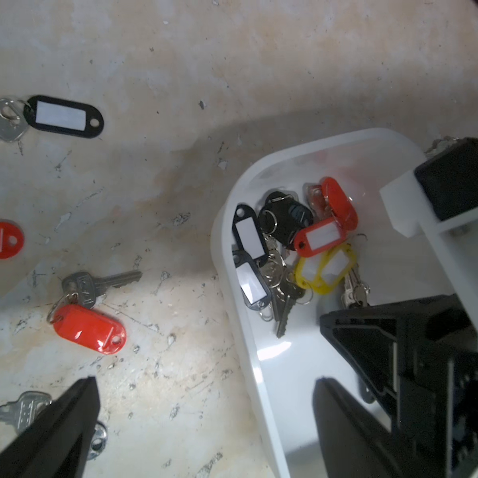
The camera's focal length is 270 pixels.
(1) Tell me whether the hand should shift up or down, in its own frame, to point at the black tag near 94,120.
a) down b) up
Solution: b
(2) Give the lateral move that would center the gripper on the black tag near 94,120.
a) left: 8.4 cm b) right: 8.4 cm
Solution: a
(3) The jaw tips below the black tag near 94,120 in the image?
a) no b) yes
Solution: b
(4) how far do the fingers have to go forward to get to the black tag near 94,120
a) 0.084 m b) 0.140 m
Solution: b
